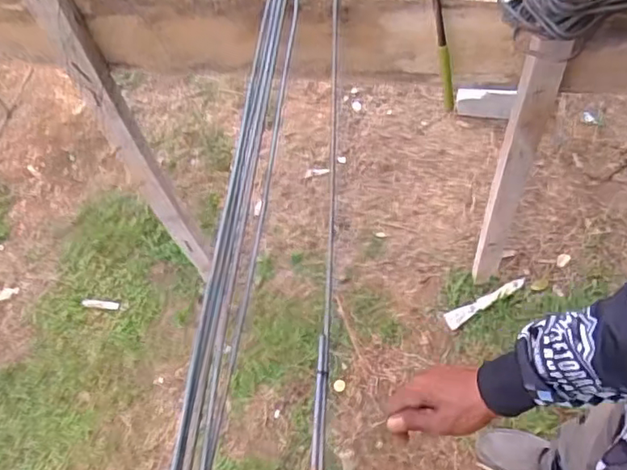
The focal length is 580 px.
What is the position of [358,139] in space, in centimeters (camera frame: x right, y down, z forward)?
(14.4, -28.7, 176.5)

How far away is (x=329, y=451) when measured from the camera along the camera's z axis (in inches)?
50.25

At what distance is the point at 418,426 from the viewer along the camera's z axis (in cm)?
54.0

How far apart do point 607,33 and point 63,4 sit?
0.800 metres

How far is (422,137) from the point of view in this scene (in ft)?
5.650

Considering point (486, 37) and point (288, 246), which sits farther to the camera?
point (288, 246)

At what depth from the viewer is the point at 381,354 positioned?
1419 millimetres

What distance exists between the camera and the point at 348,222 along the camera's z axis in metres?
1.626

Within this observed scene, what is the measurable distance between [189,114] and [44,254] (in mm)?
593

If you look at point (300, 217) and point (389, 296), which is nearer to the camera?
point (389, 296)

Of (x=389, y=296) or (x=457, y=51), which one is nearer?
(x=457, y=51)

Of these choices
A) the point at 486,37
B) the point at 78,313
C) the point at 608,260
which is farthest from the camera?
the point at 78,313

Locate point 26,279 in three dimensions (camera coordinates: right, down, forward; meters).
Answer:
(-0.744, 0.125, 1.673)

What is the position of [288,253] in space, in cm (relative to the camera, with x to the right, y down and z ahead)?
(-5.9, 5.3, 162.7)

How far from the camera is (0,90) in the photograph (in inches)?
77.41

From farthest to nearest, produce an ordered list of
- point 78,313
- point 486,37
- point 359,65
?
point 78,313 → point 359,65 → point 486,37

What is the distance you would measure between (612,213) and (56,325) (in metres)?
1.475

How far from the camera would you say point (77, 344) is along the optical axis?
1559mm

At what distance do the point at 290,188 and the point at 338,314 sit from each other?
433 mm

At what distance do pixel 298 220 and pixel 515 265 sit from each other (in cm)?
61.1

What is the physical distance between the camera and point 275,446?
1.329 m

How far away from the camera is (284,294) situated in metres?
1.520

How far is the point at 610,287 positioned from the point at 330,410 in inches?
29.52
